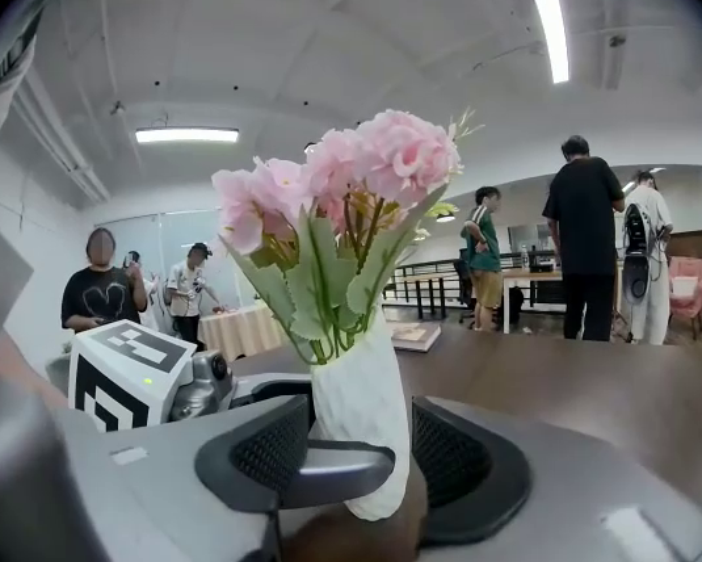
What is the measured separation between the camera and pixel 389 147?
3.68 inches

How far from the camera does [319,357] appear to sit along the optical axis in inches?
4.29

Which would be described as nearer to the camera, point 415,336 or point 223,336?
point 415,336

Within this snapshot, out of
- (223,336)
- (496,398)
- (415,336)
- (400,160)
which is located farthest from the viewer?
(223,336)

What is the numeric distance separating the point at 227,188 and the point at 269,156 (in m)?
4.16

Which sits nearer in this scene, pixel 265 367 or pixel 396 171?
pixel 396 171

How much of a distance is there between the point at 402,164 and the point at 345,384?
0.12 m

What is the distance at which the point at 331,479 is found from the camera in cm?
8.1

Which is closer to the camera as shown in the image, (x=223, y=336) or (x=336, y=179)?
(x=336, y=179)

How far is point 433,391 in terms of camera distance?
0.31 metres

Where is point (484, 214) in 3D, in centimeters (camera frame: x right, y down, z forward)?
(121.5, -62.9, 156.9)

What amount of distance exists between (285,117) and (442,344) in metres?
3.55

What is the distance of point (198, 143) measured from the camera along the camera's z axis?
2375mm

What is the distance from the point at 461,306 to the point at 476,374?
3503 mm

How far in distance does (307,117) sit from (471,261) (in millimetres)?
3089

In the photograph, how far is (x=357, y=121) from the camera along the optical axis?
9.365ft

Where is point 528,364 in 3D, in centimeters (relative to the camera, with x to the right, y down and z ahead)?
(37.4, 17.0, 30.7)

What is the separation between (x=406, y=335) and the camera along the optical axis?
1.768 feet

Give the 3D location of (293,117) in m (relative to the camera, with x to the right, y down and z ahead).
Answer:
(-0.888, -2.489, 2.529)

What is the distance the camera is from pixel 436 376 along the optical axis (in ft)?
1.19

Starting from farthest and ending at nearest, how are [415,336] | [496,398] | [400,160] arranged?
[415,336]
[496,398]
[400,160]

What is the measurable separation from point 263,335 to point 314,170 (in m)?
2.34

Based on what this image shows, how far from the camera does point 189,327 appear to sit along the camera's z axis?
202.1 cm
